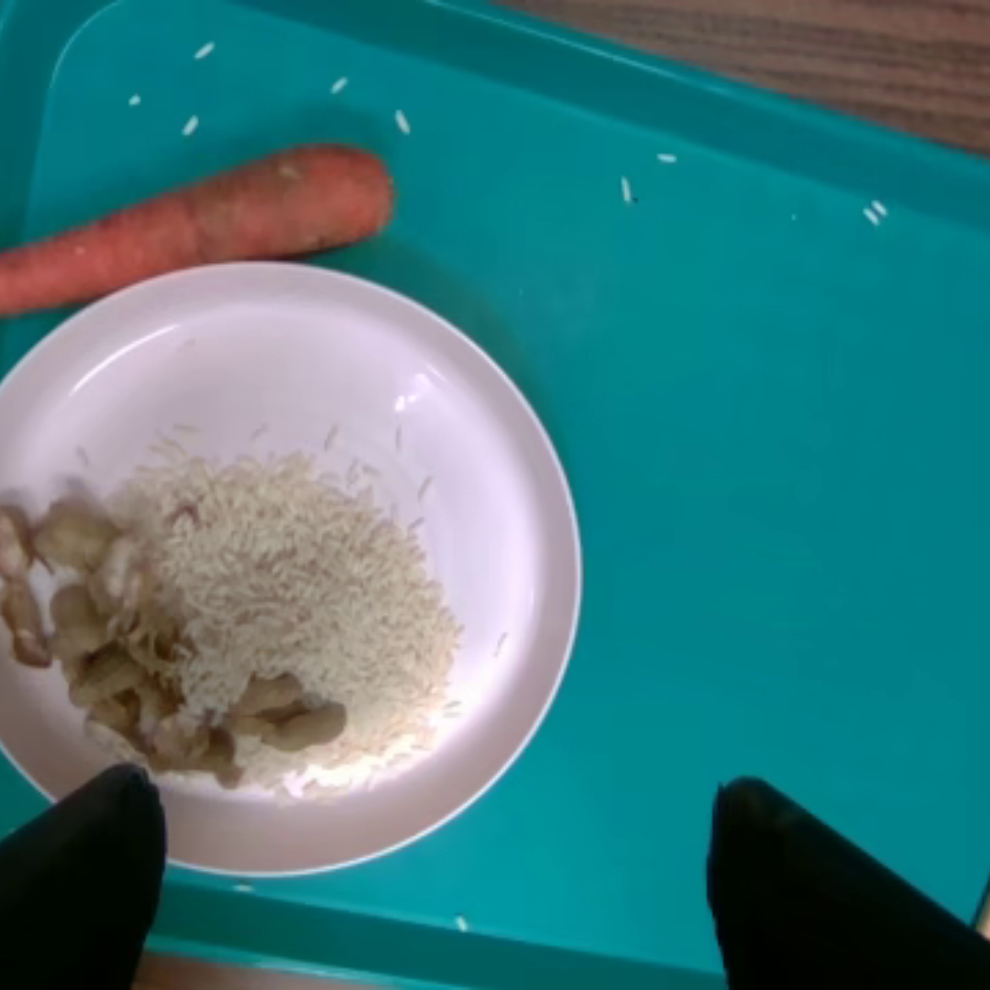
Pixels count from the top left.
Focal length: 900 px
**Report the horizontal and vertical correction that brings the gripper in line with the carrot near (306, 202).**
Left by 1.4 in, up by 1.5 in

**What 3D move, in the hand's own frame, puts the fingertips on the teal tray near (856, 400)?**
Right by 5.3 in, down by 1.0 in, forward by 8.0 in

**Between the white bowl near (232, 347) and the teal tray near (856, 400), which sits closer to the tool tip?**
The white bowl

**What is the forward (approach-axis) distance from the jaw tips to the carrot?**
6.9 in

